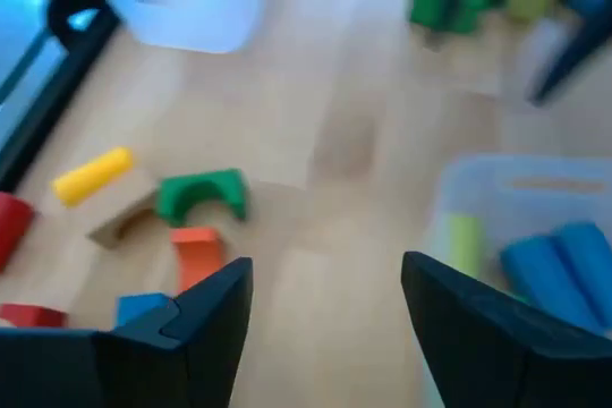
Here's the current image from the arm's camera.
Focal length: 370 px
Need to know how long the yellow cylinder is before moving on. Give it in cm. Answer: It measures roughly 6.6 cm.
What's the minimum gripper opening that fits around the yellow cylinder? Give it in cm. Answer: About 2.3 cm, judging by the image.
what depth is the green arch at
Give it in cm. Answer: It's about 28.1 cm away.
